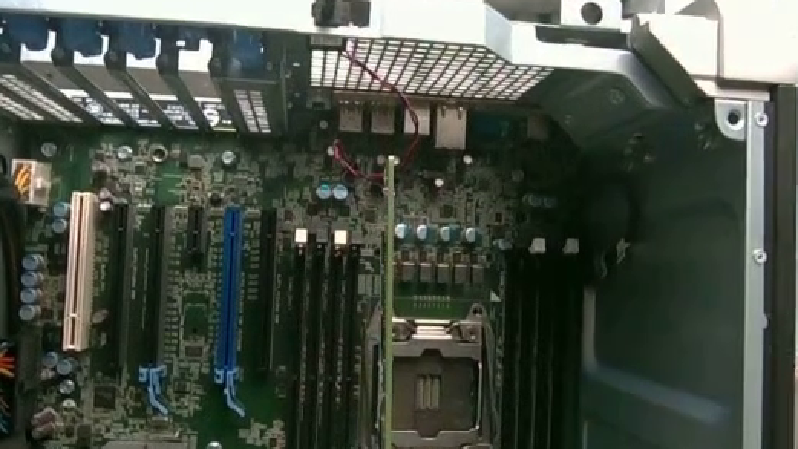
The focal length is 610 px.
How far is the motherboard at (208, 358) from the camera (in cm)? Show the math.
True span ≈ 26.0 cm
Edge pixels: (41, 361), (502, 354)
Apparent span = √((502 − 41)² + (361 − 354)²) = 461 px
Distance = focal length × true span / apparent span = 610 × 26.0 / 461 = 34.4 cm
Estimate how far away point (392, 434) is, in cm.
34.2
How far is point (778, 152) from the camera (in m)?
0.218
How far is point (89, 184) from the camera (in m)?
0.341
